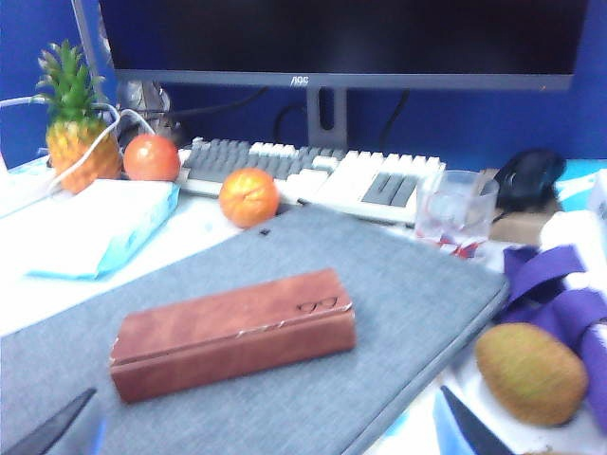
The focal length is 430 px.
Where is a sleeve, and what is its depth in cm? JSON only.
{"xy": [398, 312], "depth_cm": 34.2}
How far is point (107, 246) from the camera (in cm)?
46.9
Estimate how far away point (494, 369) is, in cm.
28.6
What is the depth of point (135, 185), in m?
0.604
